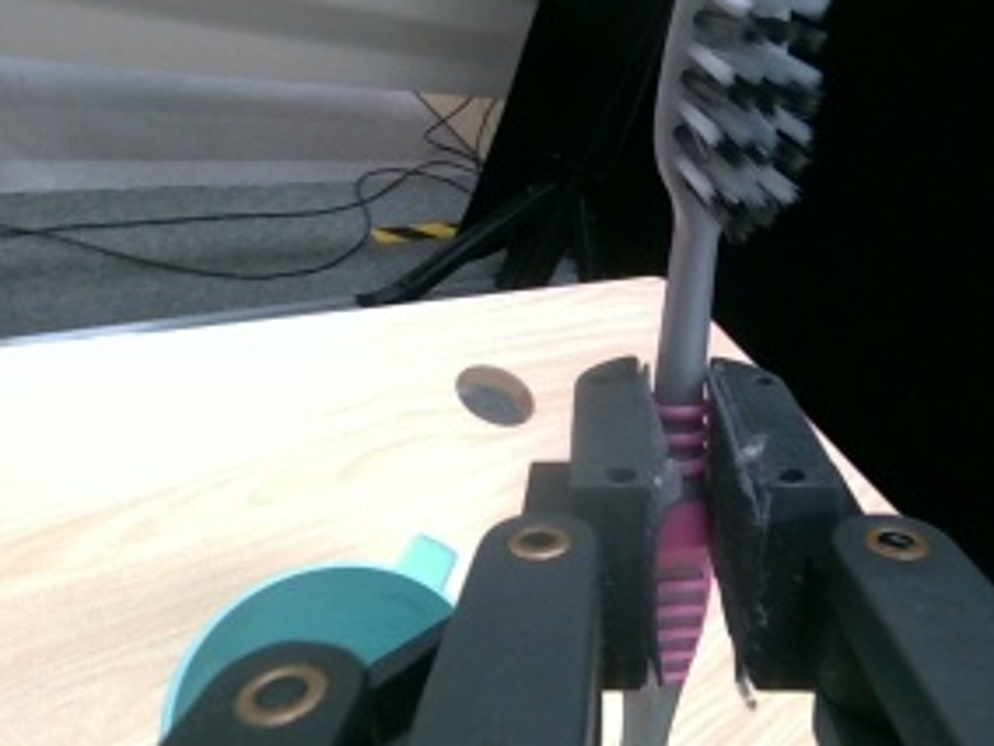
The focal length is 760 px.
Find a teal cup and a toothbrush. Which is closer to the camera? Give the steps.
Teal cup: pixel (351, 607), depth ≈ 23.5 cm
Toothbrush: pixel (740, 78), depth ≈ 8.2 cm
Comparison: 8.2 < 23.5
Closer: toothbrush
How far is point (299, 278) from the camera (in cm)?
145.0
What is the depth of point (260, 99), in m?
1.833
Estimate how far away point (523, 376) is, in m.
0.487
